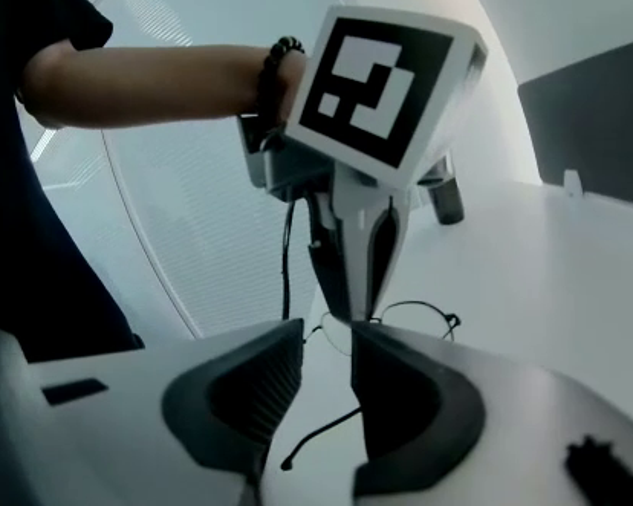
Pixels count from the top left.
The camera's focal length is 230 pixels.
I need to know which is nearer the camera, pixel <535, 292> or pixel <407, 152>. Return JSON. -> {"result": "pixel <407, 152>"}
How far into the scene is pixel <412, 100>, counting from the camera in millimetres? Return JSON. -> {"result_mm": 60}
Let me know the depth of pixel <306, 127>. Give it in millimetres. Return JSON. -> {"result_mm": 87}
